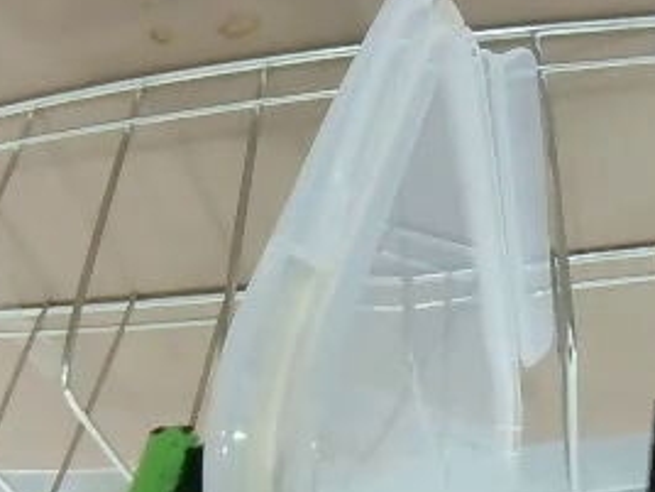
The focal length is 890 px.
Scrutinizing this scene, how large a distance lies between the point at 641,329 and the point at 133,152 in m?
0.19

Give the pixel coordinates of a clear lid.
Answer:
[365,456]

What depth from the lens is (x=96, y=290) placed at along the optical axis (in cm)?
32.0

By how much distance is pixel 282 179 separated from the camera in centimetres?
27.3

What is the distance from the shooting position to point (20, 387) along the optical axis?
374 mm

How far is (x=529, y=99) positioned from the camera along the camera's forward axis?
234mm

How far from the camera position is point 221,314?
319 millimetres

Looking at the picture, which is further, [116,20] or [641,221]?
[641,221]

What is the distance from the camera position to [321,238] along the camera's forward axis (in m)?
0.11

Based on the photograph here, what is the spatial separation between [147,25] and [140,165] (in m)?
0.05

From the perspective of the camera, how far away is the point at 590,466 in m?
1.43

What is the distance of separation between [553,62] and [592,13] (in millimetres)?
18

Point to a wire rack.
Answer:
(240,206)

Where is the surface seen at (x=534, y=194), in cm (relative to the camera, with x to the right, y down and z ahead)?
(6.1, -1.5, 25.7)

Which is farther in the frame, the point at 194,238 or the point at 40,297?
the point at 40,297

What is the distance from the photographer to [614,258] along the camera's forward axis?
281 mm

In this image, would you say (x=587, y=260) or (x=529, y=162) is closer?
(x=529, y=162)

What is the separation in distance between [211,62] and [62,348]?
158mm

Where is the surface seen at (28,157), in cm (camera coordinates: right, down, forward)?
(-9.8, -2.8, 27.7)
